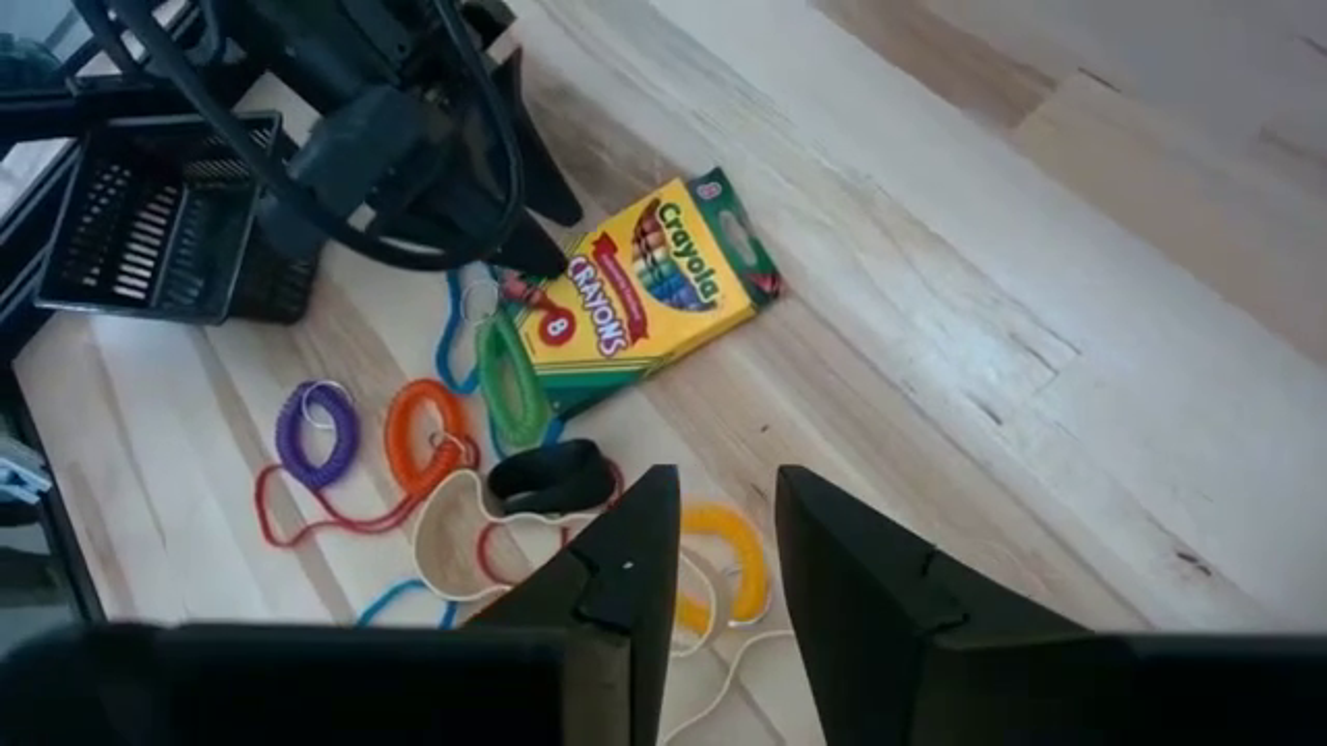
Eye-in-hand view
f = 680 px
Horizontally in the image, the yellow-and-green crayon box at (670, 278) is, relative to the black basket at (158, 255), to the right.
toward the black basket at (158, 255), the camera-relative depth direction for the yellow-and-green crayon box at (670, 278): farther
